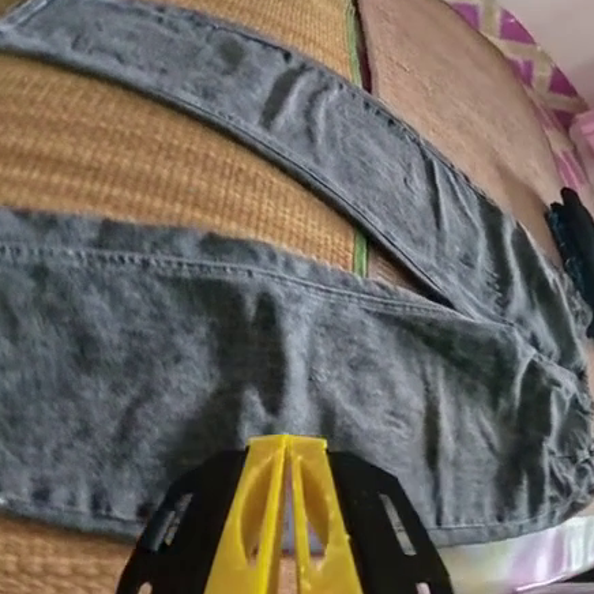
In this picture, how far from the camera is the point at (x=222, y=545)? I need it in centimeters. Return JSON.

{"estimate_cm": 7.0}

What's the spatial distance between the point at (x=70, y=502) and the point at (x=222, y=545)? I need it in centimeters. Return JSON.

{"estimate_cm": 15.9}

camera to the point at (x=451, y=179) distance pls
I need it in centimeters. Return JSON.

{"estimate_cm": 56.6}

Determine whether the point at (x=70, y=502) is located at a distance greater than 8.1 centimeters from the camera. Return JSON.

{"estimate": true}

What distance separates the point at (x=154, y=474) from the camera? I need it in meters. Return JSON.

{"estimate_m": 0.201}

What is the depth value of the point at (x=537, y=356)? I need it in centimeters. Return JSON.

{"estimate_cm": 49.1}

